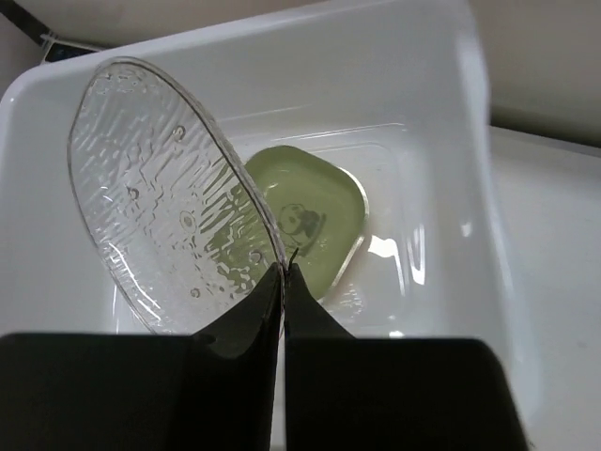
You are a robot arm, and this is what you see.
[INFO] the spot at [420, 14] vs the spot at [328, 173] closest: spot at [420, 14]
[INFO] distance camera to the spot at [152, 53] (centimetres): 32.8
[INFO] the spot at [120, 258] camera depth (centimetres): 21.0
[INFO] depth reading for the spot at [201, 100] (centimetres): 38.9
[INFO] the spot at [507, 215] to the spot at [328, 173] straight line (centimetres): 18.0
[INFO] the spot at [507, 215] depth value (centimetres): 35.6
[INFO] the spot at [299, 94] camera distance (centimetres): 38.0
